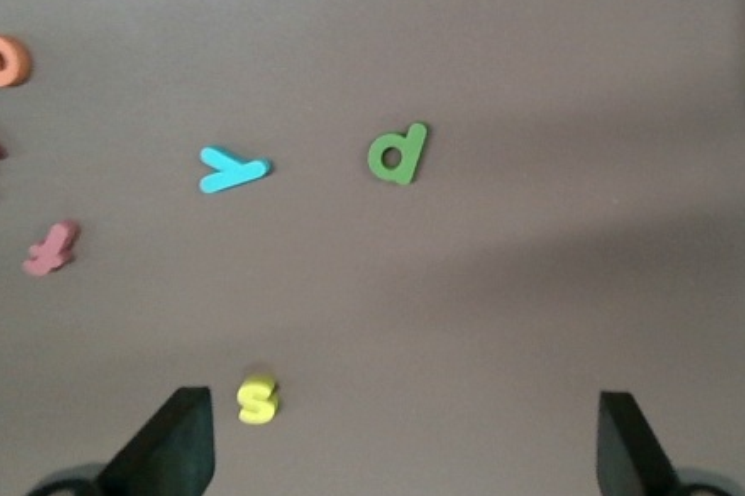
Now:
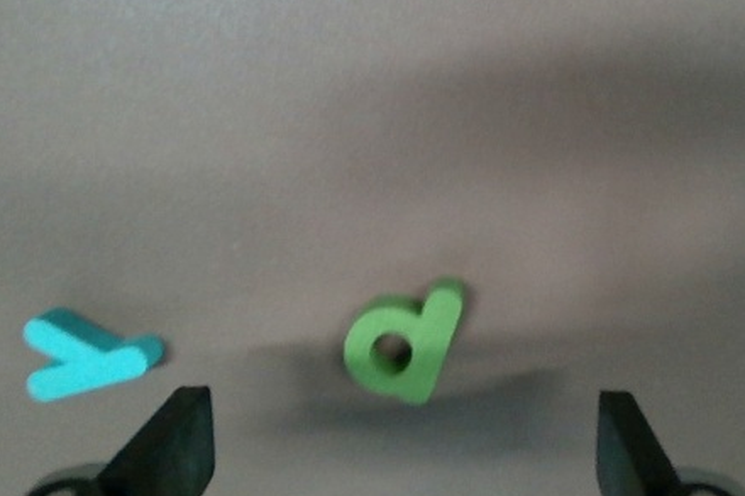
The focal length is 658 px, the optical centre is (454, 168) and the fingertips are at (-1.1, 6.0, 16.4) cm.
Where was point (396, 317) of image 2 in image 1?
[394, 138]
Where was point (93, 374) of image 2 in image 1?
[236, 176]
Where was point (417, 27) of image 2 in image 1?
out of view
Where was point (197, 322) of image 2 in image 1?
[291, 147]
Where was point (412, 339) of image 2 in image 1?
[402, 150]
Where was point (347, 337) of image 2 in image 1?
[369, 151]
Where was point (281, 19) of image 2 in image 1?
out of view
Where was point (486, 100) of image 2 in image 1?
[437, 31]
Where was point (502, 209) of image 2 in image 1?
[445, 85]
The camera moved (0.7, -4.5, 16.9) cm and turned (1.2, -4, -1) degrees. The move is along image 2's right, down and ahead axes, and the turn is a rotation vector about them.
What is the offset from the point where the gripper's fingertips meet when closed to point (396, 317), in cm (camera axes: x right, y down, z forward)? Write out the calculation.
Match in image 1: (394, 138)
Lens distortion: small
With the camera's turn undone = (394, 138) rotated by (-1.2, 4, 1) degrees = (441, 151)
Parallax in y = 151 − 317 = -166 px
Pixels from centre = 151 − 168 = -17 px
Depth = (focal length × move down − pixels from centre × move ahead) ÷ parallax = (658 × (-4.5) − (-17) × 16.9) ÷ (-166) = (-2961 − (-287.3)) ÷ (-166) = -2673.7 ÷ (-166) = 16.1 cm
Right of the camera = (x − centre x) × depth ÷ focal length = (396 − 454) × 16.1 ÷ 658 = -1.4 cm
Down from the camera = (y − centre y) × depth ÷ focal length = (317 − 168) × 16.1 ÷ 658 = 3.6 cm
From the fingertips = (right, down, depth) − fingertips = (-1.4, 3.6, 16.1) − (-1.1, 6.0, 16.4) = (-0.3, -2.4, -0.3) cm
If I closed now, would that point be between the fingertips? no
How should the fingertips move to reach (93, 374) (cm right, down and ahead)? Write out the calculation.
Match in image 1: (236, 176)
Lens distortion: small
With the camera's turn undone = (236, 176) rotated by (-1.2, 4, 1) degrees = (286, 186)
Parallax in x = 286 − 93 = 193 px
Pixels from centre = 286 − 454 = -168 px
Depth = (focal length × move right − pixels from centre × move ahead) ÷ parallax = (658 × 0.7 − (-168) × 16.9) ÷ 193 = (460.6 − (-2839.2)) ÷ 193 = 3299.8 ÷ 193 = 17.1 cm
Right of the camera = (x − centre x) × depth ÷ focal length = (93 − 454) × 17.1 ÷ 658 = -9.4 cm
Down from the camera = (y − centre y) × depth ÷ focal length = (374 − 168) × 17.1 ÷ 658 = 5.4 cm
From the fingertips = (right, down, depth) − fingertips = (-9.4, 5.4, 17.1) − (-1.1, 6.0, 16.4) = (-8.3, -0.6, 0.7) cm
If I closed now, would that point be between the fingertips? no
